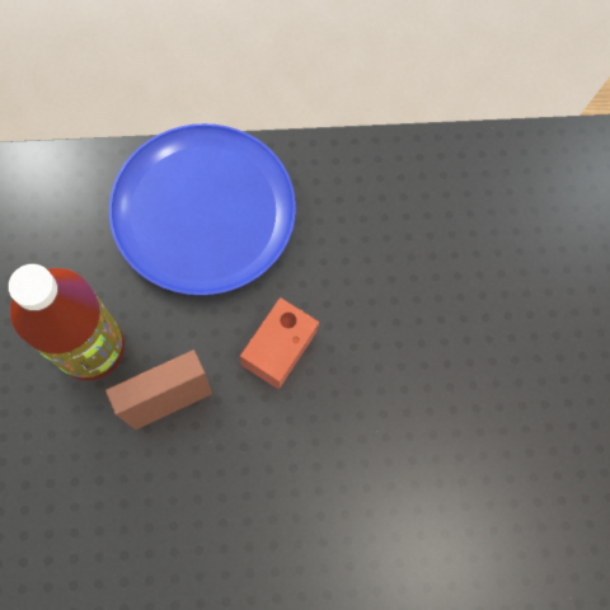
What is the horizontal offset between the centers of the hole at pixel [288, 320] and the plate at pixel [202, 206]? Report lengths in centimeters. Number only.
15
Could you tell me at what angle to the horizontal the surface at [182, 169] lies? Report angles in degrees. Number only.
0
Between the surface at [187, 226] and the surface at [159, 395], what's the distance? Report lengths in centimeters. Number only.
20
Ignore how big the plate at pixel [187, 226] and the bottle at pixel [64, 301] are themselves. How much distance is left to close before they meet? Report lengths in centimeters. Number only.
5
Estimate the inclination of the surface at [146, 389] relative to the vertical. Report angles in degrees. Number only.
89
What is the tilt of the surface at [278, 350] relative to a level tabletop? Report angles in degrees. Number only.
0
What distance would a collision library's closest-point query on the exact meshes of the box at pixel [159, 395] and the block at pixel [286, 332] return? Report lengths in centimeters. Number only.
4
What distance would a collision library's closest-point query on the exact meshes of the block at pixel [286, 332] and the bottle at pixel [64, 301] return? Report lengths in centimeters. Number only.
11
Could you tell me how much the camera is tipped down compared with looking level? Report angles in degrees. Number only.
73
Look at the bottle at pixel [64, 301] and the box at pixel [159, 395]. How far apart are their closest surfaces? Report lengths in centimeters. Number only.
4
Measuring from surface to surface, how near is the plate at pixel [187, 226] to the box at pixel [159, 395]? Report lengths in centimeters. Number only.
7
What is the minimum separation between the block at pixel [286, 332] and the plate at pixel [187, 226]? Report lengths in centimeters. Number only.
3
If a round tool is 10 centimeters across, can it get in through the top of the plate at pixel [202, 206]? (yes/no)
yes
